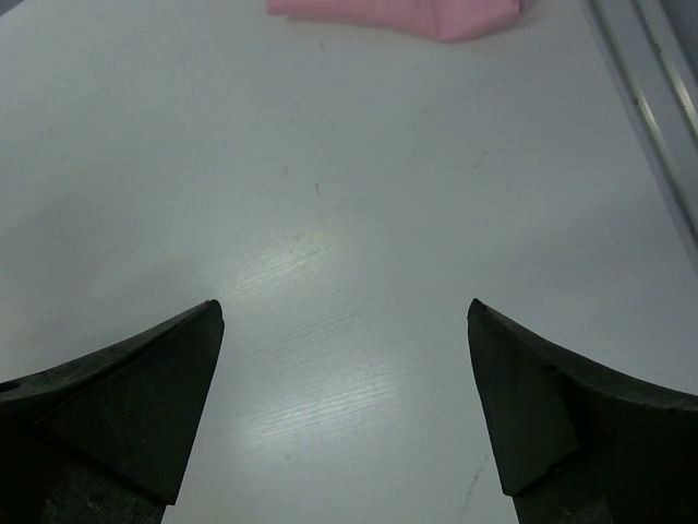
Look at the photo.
What's the distance to the spot at pixel column 497, row 326 from the camera position (meters)? Roughly is fine. Digits only.
0.12
Which is closer to where the photo was taken from, the spot at pixel column 640, row 349 or the spot at pixel column 21, row 264?
spot at pixel column 640, row 349
Checking: how far is the spot at pixel column 215, row 355 from my camera right now (meters)? Roughly is fine. Digits only.
0.15
Quick one: depth of the spot at pixel column 265, row 391 (meters)? Roughly is fine. Digits only.
0.43
Say the depth of the spot at pixel column 551, row 246. Measure in meters. Roughly is fine. Digits only.
0.37
Looking at this photo, what's the depth of the spot at pixel column 596, row 311 (meters)? Roughly is fine. Digits only.
0.36
